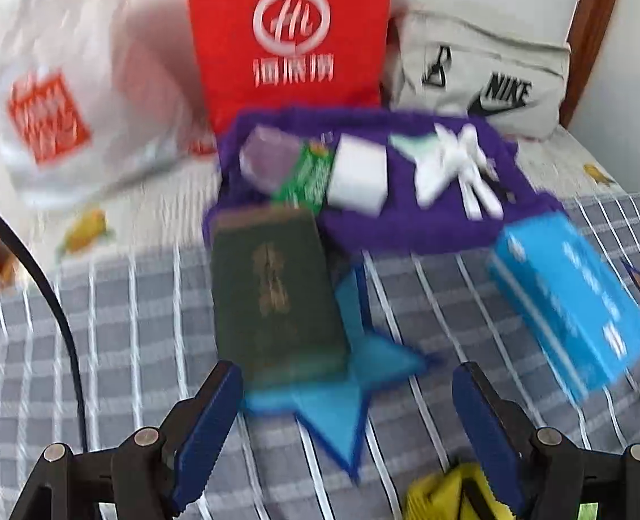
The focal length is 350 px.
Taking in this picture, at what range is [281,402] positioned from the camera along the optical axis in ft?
0.751

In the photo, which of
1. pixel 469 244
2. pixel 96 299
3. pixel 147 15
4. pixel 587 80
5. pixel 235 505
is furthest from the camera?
pixel 587 80

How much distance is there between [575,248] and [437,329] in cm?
14.5

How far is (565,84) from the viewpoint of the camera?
42.3 cm

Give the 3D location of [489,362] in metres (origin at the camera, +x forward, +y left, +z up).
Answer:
(0.242, -0.133, -0.081)

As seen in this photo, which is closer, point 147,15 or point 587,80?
point 147,15

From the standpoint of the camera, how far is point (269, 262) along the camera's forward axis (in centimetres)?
22.7

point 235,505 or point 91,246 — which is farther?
point 91,246

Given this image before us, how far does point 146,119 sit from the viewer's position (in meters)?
0.323

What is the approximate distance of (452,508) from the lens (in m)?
0.158

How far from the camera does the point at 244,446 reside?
0.204 meters

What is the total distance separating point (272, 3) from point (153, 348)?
0.358 meters

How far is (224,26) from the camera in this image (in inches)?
12.35

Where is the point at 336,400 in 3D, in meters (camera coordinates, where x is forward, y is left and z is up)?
(0.229, -0.010, -0.098)

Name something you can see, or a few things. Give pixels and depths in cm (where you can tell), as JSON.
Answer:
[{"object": "white plush toy", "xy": [457, 166], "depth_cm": 32.0}, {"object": "green packet", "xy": [305, 173], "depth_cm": 34.3}, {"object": "blue tissue pack", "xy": [571, 301], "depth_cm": 21.4}, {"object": "purple towel", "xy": [409, 227], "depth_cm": 28.7}, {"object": "checked bedspread", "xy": [127, 335], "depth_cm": 25.1}, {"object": "yellow mesh bag", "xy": [457, 517]}]

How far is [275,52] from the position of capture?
349mm

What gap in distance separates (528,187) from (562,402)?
23.4cm

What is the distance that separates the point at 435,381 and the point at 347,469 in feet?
0.299
